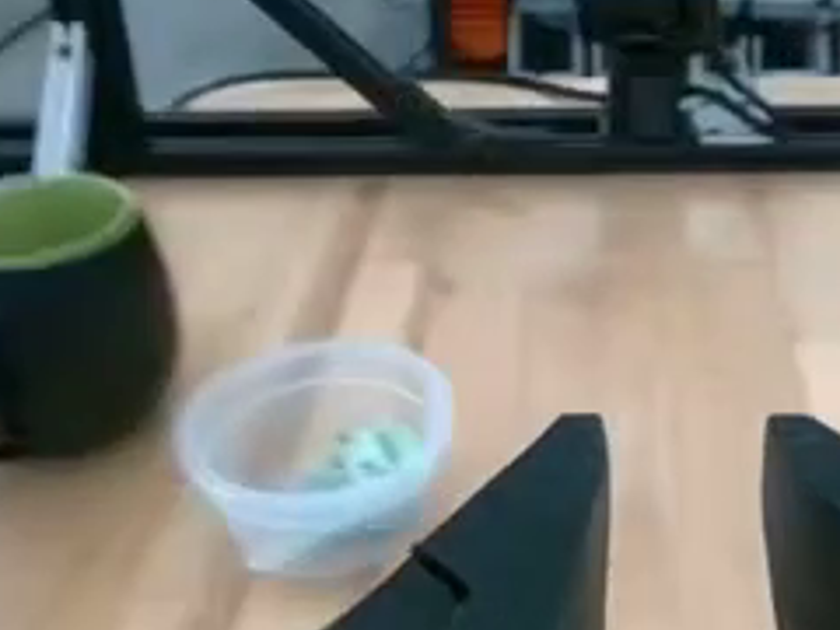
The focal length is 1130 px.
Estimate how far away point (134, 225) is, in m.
0.473
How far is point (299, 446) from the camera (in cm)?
48.3
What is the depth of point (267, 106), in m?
0.838
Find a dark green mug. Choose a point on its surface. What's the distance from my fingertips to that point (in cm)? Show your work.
Where the fingertips would meet: pixel (680, 456), depth ≈ 10.9 cm
Dark green mug: pixel (29, 379), depth ≈ 45.3 cm
Forward = object depth − fingertip depth = 45.3 − 10.9 = 34.4 cm
Right of the fingertips ≈ -22.9 cm
Down from the fingertips ≈ 2.8 cm
Straight-line distance = √(forward² + right² + down²) = √(34.4² + (-22.9)² + 2.8²) = 41.4 cm
